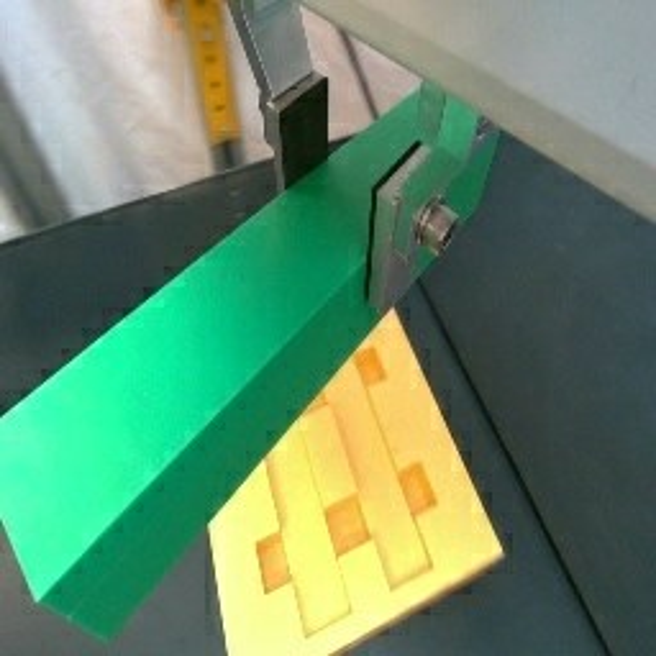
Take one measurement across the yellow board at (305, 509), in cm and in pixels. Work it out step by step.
Actual size ≈ 22.5 cm
Endpoints: (214, 551), (452, 443)
Apparent size = √((452 - 214)² + (551 - 443)²) = 261 px
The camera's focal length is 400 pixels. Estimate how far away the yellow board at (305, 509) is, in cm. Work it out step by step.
Distance from the camera = focal length · actual size / apparent size = 400 · 22.5 / 261 = 34.5 cm
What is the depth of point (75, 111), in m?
0.440
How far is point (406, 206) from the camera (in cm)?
12.1
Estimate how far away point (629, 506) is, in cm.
34.1
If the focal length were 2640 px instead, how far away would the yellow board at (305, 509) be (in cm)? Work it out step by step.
Distance from the camera = focal length · actual size / apparent size = 2640 · 22.5 / 261 = 227.6 cm
